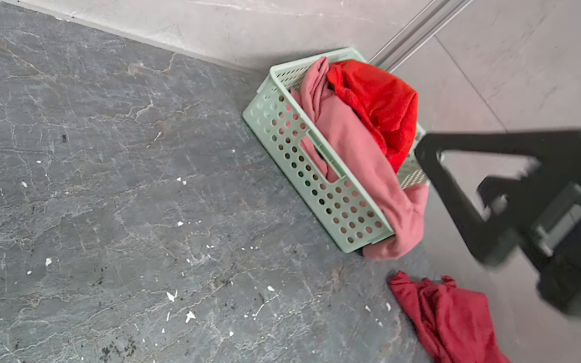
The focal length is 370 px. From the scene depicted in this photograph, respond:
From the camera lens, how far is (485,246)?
20.8cm

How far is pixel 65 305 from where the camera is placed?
0.834 feet

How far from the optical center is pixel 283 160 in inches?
21.08

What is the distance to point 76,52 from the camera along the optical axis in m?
0.389

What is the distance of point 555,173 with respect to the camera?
19.9cm

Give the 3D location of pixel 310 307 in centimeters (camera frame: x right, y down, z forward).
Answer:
(1.8, 13.6, 44.5)

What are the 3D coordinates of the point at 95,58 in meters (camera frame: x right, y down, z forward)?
(-0.232, -0.139, 0.405)

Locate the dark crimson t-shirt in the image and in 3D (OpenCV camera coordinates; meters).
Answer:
(471, 351), at (0.229, 0.213, 0.570)

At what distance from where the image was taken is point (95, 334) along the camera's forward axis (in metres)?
0.260

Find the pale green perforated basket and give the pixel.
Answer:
(314,166)

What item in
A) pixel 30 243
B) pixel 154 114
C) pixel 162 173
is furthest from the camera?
pixel 154 114

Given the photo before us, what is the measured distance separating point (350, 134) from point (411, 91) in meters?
0.105

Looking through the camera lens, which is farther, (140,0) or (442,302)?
(442,302)

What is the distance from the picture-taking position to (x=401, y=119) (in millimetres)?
575

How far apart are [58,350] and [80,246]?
8.0 centimetres

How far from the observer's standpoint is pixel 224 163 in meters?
0.470

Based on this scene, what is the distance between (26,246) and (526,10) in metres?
0.781

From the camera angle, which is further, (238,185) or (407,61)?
(407,61)

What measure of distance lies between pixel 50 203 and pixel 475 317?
23.17 inches
